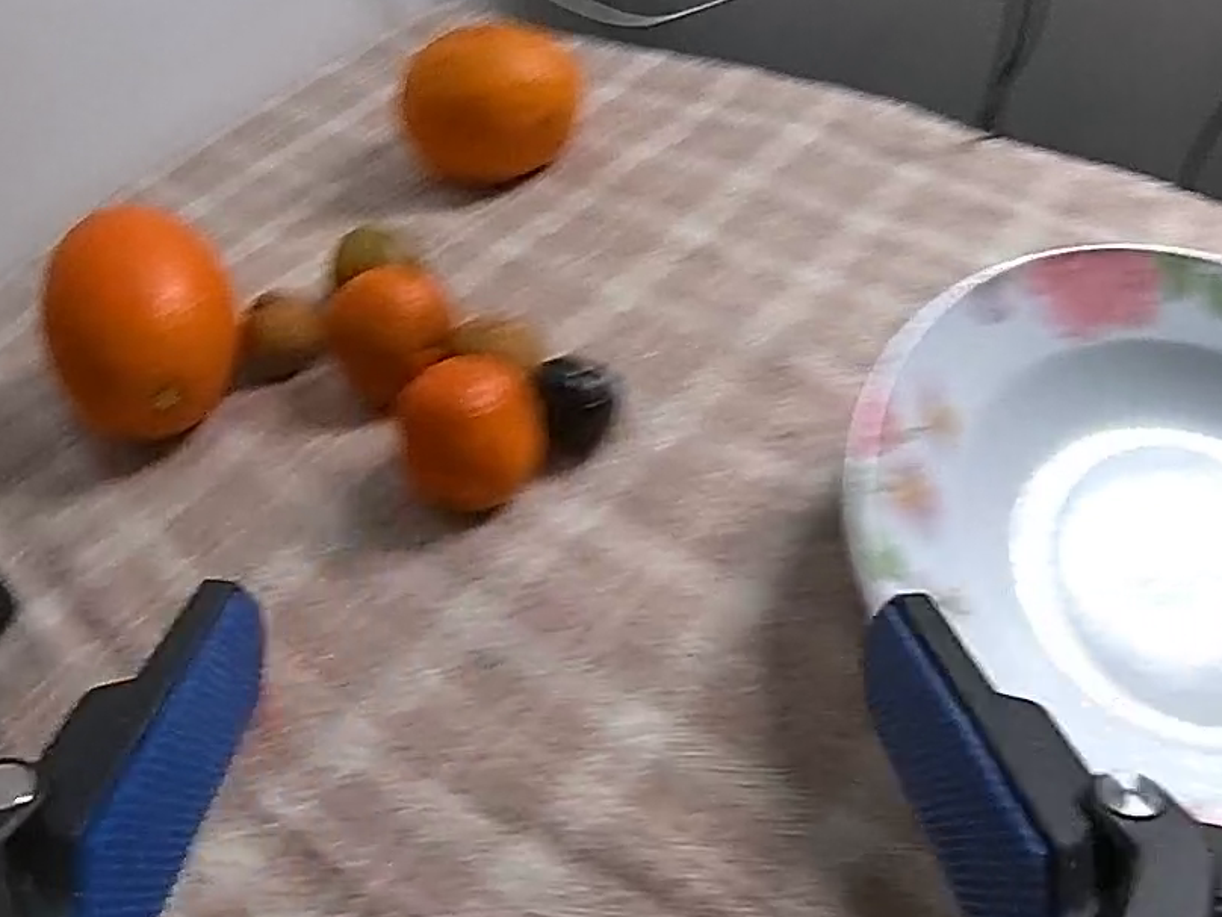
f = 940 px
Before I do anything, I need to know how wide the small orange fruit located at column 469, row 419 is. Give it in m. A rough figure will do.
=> 0.03
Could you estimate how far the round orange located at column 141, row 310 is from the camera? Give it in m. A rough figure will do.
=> 0.24
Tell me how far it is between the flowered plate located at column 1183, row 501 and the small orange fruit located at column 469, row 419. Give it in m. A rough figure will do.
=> 0.18
